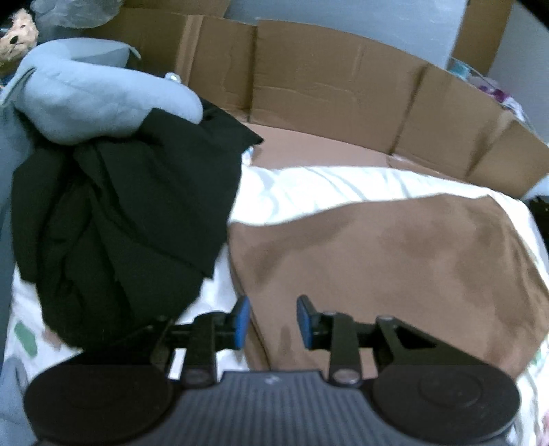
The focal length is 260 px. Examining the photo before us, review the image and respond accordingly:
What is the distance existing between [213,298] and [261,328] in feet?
0.168

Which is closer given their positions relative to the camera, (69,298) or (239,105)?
(69,298)

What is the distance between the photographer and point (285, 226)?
0.885ft

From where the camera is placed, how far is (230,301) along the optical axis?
219 millimetres

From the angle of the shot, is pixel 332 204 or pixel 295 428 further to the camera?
pixel 332 204

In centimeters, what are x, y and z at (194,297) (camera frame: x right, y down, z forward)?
(-7.0, 5.8, 20.8)

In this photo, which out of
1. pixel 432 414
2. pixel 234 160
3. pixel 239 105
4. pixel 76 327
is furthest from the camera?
pixel 239 105

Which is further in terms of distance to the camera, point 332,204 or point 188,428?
point 332,204

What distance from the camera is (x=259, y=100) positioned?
42.2cm

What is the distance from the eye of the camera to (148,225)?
204 mm

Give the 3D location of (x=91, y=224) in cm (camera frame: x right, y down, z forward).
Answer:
(-16.8, -0.7, 18.8)

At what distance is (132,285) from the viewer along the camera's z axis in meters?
0.178

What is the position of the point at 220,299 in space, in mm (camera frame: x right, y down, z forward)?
(-49, 60, 218)

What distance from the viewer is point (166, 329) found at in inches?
3.23

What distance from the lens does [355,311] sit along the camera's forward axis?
226 mm

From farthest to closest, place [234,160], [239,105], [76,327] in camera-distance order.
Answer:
[239,105] → [234,160] → [76,327]

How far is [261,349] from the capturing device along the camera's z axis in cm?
19.6

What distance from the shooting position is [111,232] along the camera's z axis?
0.594ft

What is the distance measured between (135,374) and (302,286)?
0.192 meters

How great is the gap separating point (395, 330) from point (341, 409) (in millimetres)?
48

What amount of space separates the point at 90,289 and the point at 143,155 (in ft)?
0.451

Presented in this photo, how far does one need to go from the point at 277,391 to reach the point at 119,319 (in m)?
0.184

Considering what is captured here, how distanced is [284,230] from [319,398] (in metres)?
0.223
